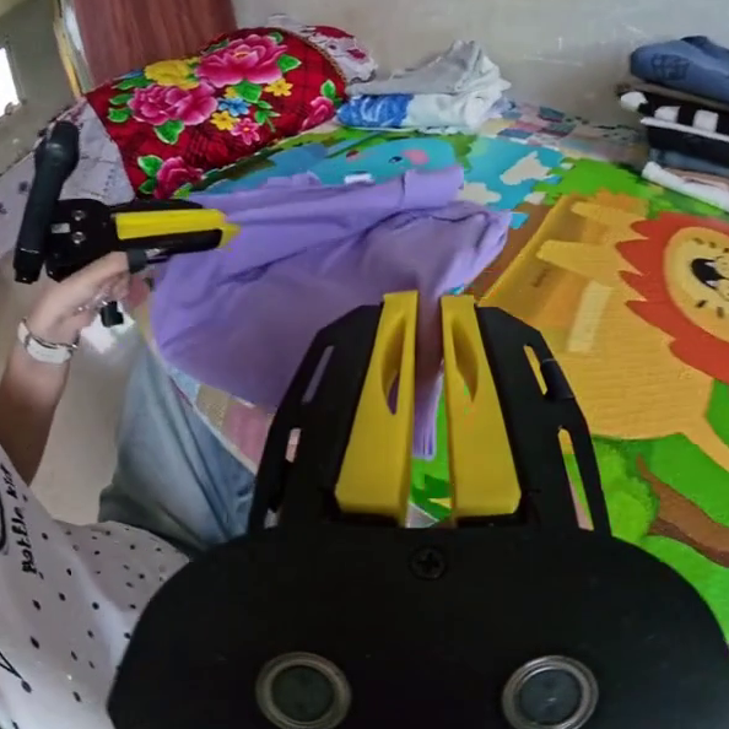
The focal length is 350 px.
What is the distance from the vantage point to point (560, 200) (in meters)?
0.449

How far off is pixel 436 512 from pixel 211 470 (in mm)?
475

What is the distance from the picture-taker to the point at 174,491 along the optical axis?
51.1cm

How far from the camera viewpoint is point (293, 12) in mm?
937

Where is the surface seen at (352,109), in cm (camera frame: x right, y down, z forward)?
(-5.8, -67.7, 77.3)

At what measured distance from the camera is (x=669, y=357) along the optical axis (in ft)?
0.823

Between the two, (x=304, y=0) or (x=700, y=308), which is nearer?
(x=700, y=308)

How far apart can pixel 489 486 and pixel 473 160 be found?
709 mm

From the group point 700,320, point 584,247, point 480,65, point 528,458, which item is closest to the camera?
point 528,458

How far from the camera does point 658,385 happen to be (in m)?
0.240

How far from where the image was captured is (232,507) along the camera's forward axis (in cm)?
62.8

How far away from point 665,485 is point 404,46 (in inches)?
52.84

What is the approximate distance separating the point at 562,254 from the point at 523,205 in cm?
14.0

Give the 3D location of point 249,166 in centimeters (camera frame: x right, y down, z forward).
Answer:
(-30.9, -47.7, 76.0)

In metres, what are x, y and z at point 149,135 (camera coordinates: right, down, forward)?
(-0.570, -0.523, 0.658)

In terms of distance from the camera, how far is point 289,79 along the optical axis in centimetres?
80.0

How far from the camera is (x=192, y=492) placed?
52.7 centimetres

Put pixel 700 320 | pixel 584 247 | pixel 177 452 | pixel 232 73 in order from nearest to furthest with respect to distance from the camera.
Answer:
pixel 700 320 < pixel 584 247 < pixel 177 452 < pixel 232 73

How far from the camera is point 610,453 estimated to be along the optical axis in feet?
0.745

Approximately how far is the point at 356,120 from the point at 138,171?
578 mm

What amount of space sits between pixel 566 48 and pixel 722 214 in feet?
2.142

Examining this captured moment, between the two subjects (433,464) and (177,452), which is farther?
(177,452)
